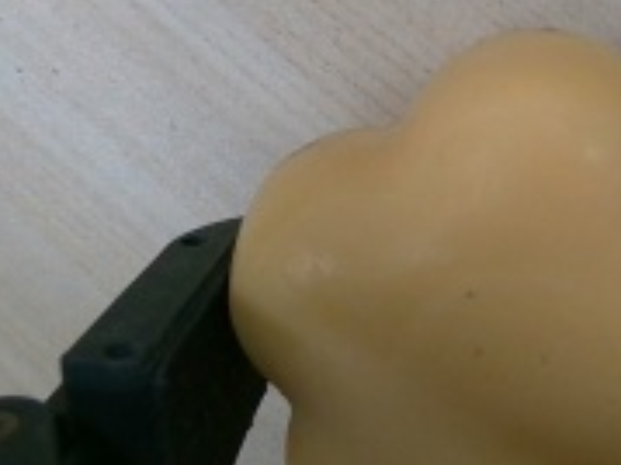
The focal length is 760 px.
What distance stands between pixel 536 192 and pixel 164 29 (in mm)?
74

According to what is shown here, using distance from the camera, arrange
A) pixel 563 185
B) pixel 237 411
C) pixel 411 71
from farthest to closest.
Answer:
1. pixel 411 71
2. pixel 237 411
3. pixel 563 185

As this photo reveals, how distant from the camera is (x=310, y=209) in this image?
0.242 ft

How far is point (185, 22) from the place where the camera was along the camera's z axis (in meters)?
0.12

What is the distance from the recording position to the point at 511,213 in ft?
0.21

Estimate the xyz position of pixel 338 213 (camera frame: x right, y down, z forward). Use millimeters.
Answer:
(3, -2, 72)

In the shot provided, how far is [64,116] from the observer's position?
0.411 feet

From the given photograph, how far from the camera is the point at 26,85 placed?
126 mm

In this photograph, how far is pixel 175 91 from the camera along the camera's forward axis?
0.392 ft

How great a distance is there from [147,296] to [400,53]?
52mm

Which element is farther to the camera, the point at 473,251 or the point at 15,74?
the point at 15,74

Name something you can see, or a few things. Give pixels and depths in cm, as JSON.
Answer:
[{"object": "soap", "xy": [525, 317], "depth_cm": 6.4}]

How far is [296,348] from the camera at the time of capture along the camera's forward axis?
0.07 meters

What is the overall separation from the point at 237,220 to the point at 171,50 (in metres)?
0.03

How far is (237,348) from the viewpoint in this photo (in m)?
0.09

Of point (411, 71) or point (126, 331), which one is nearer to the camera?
point (126, 331)

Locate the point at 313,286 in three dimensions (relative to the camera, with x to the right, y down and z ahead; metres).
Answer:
(0.001, 0.005, 0.072)
